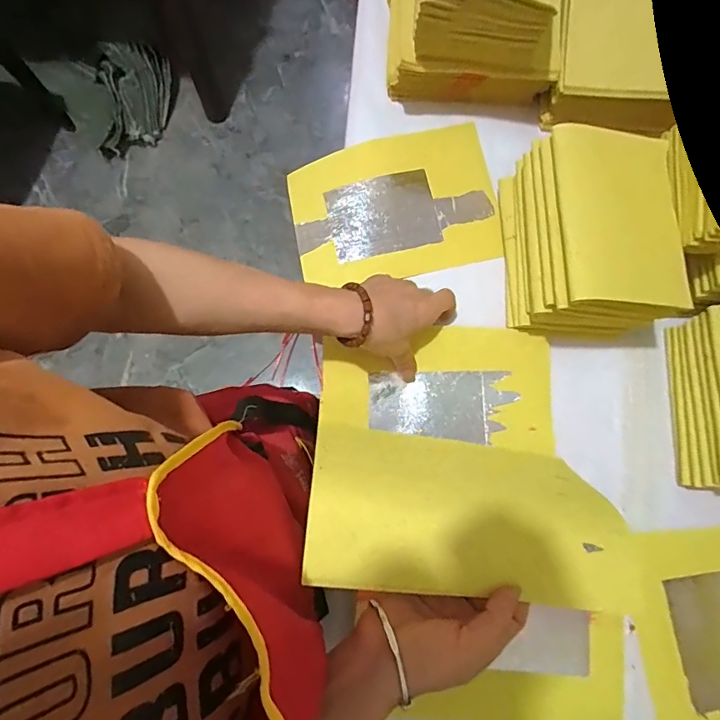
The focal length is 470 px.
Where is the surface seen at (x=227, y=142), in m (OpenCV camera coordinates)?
(-0.432, -0.713, 1.535)

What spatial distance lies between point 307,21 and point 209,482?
6.224 feet

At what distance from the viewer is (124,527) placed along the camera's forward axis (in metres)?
0.18

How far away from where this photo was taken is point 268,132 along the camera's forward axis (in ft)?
5.14

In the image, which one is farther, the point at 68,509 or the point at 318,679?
the point at 318,679

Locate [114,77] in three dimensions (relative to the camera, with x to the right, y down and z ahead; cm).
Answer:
(-73.8, -84.8, 141.1)

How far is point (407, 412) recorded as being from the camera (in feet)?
1.51

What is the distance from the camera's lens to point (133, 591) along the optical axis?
0.18m

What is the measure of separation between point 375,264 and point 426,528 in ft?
0.91

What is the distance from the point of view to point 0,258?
207 mm

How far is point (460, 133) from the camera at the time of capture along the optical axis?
1.690 ft

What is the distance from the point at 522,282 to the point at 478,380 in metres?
0.10

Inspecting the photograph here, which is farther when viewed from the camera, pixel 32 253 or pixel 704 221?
pixel 704 221

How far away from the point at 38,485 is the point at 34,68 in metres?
1.91

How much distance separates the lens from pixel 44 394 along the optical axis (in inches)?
7.66

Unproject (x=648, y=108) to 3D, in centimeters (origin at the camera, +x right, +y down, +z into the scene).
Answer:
(29.1, -25.4, 47.4)

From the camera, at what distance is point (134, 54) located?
142.2cm

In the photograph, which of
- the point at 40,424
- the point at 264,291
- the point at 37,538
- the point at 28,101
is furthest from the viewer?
the point at 28,101

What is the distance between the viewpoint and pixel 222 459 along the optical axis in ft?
0.83

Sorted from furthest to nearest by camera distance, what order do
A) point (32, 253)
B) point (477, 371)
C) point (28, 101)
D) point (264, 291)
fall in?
point (28, 101) > point (477, 371) > point (264, 291) > point (32, 253)

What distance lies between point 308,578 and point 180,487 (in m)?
0.13

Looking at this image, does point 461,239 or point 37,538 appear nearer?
point 37,538

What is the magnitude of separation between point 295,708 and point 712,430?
16.56 inches
